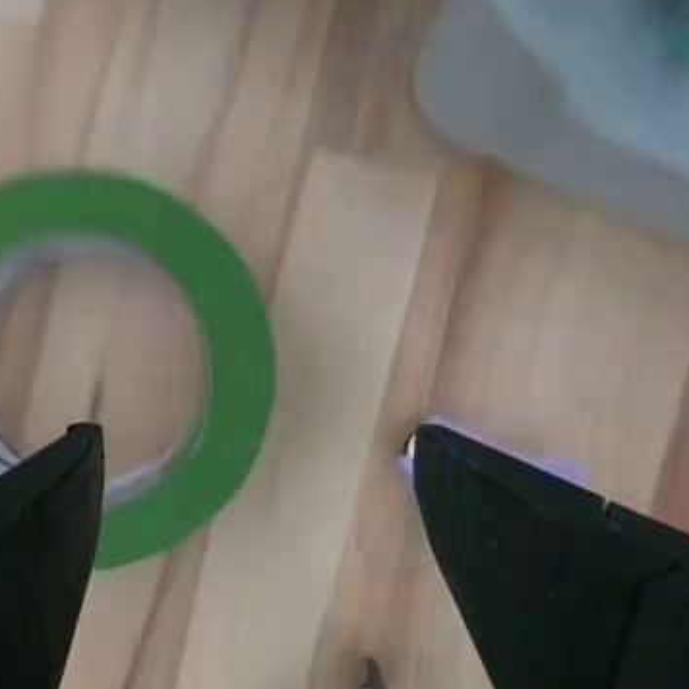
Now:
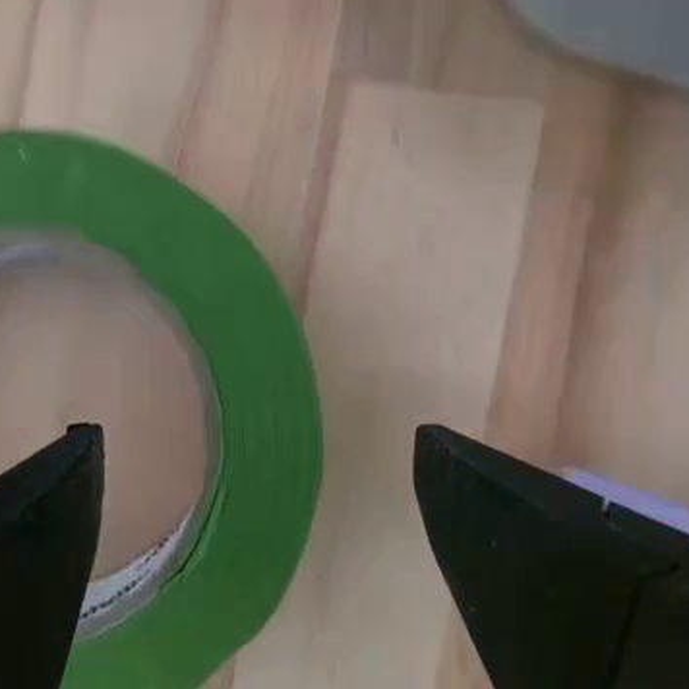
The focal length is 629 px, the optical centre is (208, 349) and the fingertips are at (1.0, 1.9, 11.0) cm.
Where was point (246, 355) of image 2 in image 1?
[233, 328]
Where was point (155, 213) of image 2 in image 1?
[181, 233]
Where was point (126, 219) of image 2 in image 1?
[161, 236]
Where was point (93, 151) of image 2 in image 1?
[137, 191]
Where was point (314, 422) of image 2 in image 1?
[272, 381]
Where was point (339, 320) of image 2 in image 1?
[294, 309]
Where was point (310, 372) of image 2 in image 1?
[272, 347]
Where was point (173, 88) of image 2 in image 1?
[194, 143]
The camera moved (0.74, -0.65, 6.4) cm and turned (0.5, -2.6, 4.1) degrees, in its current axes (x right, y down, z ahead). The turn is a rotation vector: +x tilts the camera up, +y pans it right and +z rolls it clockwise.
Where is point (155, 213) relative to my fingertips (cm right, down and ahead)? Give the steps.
Same point in image 1: (181, 233)
Lens distortion: small
Corrected for the turn = (181, 233) rotated by (-0.5, 2.6, -4.1) degrees = (202, 240)
Shift in x = 202 − 155 = 47 px
Pixels from centre = 202 − 208 = -6 px
Depth = (focal length × move right − pixels from centre × move ahead) ÷ shift = (629 × 0.74 − (-6) × 6.4) ÷ 47 = (465.46 − (-38.4)) ÷ 47 = 503.86 ÷ 47 = 10.7 cm
Right of the camera = (x − centre x) × depth ÷ focal length = (155 − 208) × 10.7 ÷ 629 = -0.9 cm
Down from the camera = (y − centre y) × depth ÷ focal length = (213 − 349) × 10.7 ÷ 629 = -2.3 cm
Offset = (right, down, depth) − fingertips = (-0.9, -2.3, 10.7) − (1.0, 1.9, 11.0) = (-1.9, -4.2, -0.3) cm
Between the fingers? no
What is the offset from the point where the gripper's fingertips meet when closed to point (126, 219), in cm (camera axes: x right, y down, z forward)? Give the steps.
Same point in image 1: (161, 236)
Lens distortion: small
Corrected for the turn = (161, 236) rotated by (-0.5, 2.6, -4.1) degrees = (182, 245)
Shift in x = 182 − 126 = 56 px
Pixels from centre = 182 − 208 = -26 px
Depth = (focal length × move right − pixels from centre × move ahead) ÷ shift = (629 × 0.74 − (-26) × 6.4) ÷ 56 = (465.46 − (-166.4)) ÷ 56 = 631.86 ÷ 56 = 11.3 cm
Right of the camera = (x − centre x) × depth ÷ focal length = (126 − 208) × 11.3 ÷ 629 = -1.5 cm
Down from the camera = (y − centre y) × depth ÷ focal length = (219 − 349) × 11.3 ÷ 629 = -2.3 cm
Offset = (right, down, depth) − fingertips = (-1.5, -2.3, 11.3) − (1.0, 1.9, 11.0) = (-2.5, -4.2, 0.3) cm
Between the fingers? no
